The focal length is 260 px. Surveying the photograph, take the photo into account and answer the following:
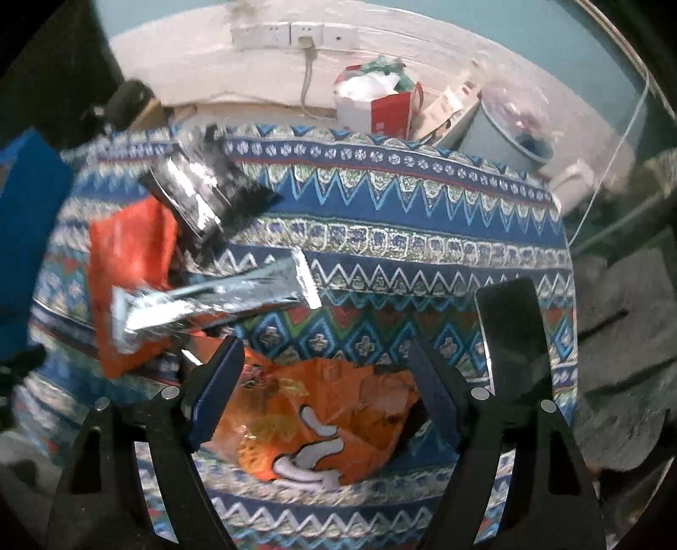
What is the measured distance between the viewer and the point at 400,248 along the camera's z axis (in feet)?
0.706

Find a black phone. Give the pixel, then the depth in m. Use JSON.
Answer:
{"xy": [511, 338], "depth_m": 0.182}

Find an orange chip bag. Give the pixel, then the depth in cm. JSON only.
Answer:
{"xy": [317, 422], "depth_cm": 11.3}

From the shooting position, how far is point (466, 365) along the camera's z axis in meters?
0.187

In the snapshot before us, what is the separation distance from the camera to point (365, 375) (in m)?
0.136

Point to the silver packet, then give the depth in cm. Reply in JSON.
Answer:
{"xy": [220, 300], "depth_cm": 15.8}

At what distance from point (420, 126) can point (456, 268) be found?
0.570 metres

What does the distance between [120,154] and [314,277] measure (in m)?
0.270

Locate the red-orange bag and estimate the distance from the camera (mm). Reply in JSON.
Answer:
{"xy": [126, 262], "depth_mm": 162}

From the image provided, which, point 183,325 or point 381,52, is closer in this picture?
point 183,325

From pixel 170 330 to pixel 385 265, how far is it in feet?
0.554

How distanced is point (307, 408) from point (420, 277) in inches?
5.61

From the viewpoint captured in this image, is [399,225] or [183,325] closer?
[183,325]

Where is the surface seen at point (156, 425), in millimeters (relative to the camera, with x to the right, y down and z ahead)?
(-48, 43, 53)

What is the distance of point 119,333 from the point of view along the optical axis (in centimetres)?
12.2

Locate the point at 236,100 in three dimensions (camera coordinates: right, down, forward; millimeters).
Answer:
(-308, -586, 700)

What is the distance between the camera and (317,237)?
0.212m

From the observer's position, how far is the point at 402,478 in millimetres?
152

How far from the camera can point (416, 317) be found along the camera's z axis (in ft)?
0.661

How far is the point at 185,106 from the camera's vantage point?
0.712 m

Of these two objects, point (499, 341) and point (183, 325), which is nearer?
point (183, 325)
